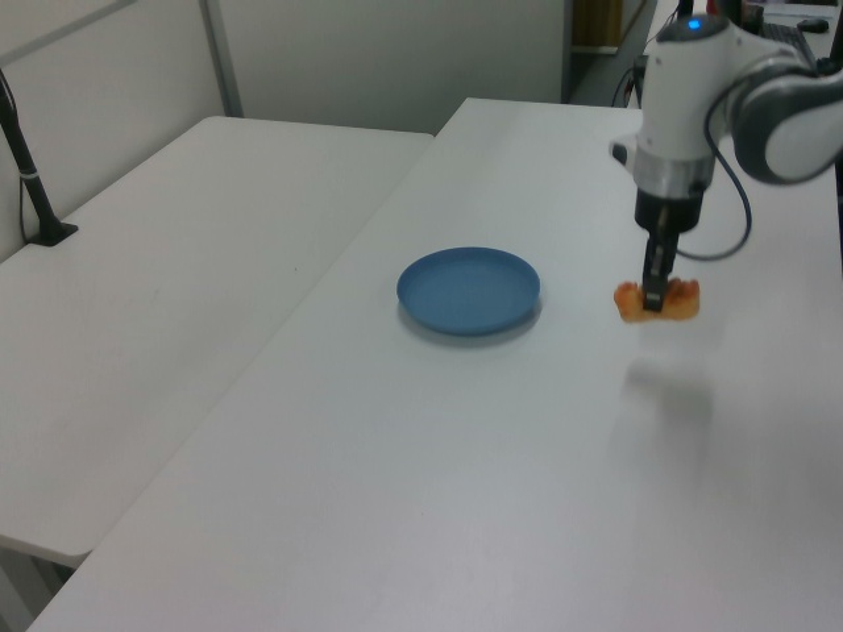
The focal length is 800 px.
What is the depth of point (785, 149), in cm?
75.7
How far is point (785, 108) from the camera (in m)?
0.749
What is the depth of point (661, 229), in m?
0.934
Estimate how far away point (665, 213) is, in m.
0.921
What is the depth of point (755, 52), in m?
0.816
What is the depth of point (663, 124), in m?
0.852
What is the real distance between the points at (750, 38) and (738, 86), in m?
0.048
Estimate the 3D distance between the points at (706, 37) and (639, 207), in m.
0.211
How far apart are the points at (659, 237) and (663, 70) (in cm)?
20.2
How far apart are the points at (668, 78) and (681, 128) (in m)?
0.056
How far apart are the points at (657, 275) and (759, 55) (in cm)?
26.0
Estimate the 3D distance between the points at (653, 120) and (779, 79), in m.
0.128
